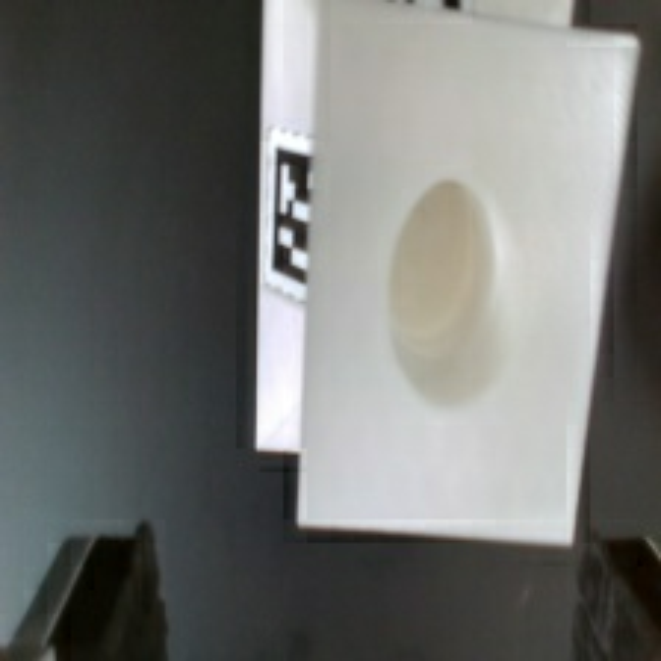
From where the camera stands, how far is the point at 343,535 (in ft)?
0.542

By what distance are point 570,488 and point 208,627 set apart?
12.7 cm

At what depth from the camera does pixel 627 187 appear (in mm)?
151

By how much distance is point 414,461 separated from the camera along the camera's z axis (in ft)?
0.301

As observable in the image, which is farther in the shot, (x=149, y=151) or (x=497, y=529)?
(x=149, y=151)

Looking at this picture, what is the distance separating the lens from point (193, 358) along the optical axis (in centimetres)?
15.4

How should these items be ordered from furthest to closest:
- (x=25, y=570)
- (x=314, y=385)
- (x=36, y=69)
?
1. (x=25, y=570)
2. (x=36, y=69)
3. (x=314, y=385)

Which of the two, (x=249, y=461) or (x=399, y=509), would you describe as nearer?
(x=399, y=509)

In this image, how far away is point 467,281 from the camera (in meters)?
0.100

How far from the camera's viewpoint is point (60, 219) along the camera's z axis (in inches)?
5.74

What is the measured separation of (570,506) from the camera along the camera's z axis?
0.093 metres

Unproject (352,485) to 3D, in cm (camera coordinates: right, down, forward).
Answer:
(0.3, 1.8, 9.2)

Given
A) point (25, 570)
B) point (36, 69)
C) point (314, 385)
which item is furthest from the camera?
point (25, 570)

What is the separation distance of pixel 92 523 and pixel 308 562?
0.074 m

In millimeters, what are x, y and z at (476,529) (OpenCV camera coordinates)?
(28, 23, 94)

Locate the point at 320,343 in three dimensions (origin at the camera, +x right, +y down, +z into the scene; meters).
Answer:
(-0.003, 0.002, 0.088)

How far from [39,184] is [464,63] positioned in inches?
5.10

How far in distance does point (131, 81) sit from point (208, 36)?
2.4 cm

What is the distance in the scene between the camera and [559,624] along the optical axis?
6.84 inches

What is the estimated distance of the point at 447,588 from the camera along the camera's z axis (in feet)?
0.558

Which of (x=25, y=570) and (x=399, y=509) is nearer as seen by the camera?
(x=399, y=509)

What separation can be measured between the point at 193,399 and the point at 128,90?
0.190ft

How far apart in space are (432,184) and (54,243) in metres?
0.122
